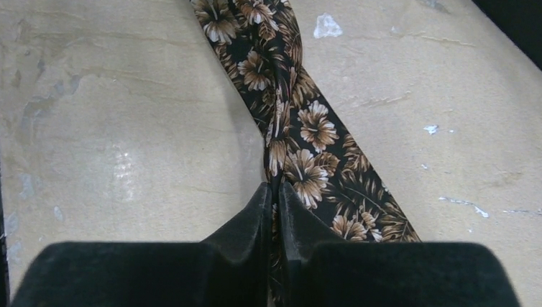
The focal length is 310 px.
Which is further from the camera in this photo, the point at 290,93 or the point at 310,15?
the point at 310,15

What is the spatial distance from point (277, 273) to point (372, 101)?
0.107 metres

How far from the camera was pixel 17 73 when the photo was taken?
16.1cm

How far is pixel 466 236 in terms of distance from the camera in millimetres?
167

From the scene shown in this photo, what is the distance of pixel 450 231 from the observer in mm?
167

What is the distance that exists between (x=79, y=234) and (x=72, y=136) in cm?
4.8

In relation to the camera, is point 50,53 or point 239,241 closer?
point 239,241

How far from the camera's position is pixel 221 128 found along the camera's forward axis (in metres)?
0.165

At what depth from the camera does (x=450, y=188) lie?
0.562ft

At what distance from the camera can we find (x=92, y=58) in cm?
16.6

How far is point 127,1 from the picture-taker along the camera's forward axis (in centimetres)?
17.4

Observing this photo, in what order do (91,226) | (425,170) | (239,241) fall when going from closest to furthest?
(239,241) → (91,226) → (425,170)

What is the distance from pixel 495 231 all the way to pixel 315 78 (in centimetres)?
13.2

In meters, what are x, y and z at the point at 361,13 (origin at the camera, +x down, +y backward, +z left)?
(-0.084, -0.186, -0.055)

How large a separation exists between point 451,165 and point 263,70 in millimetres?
118

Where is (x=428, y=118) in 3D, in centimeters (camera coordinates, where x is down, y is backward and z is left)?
(-2.0, -17.8, -9.1)

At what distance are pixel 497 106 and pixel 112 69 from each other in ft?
0.728

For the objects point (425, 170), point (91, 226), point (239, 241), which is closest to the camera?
point (239, 241)

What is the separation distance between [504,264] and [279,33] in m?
0.174

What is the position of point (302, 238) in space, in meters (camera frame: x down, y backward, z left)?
(0.022, -0.080, -0.008)

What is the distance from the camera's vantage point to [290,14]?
168 mm

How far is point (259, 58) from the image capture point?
0.165 meters
